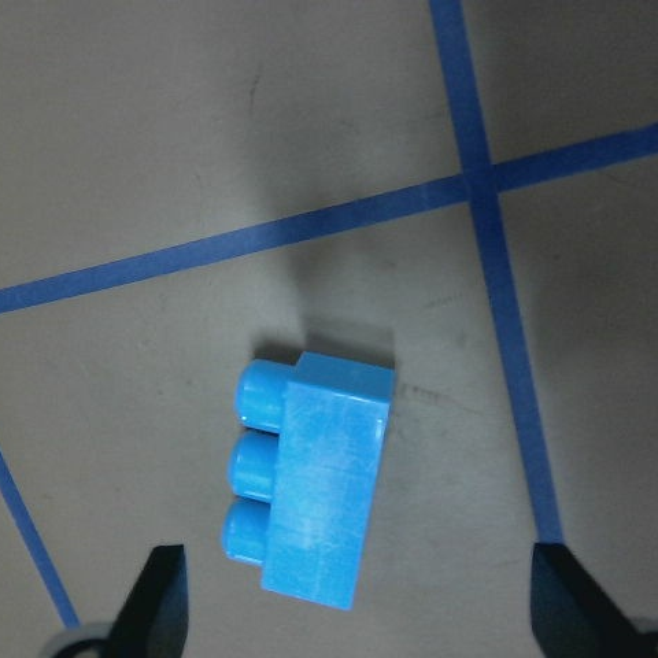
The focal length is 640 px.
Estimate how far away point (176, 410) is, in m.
0.272
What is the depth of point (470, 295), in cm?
23.2
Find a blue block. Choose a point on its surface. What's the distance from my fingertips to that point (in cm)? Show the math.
Where the fingertips would meet: at (362, 559), depth ≈ 16.0 cm
Blue block: at (305, 480), depth ≈ 23.8 cm
Ahead = object depth - fingertip depth = 23.8 - 16.0 = 7.8 cm
Right of the fingertips ≈ -1.6 cm
Down from the fingertips ≈ -0.2 cm
Total distance = √(ahead² + right² + down²) = √(7.8² + (-1.6)² + (-0.2)²) = 8.0 cm
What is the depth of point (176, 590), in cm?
13.7
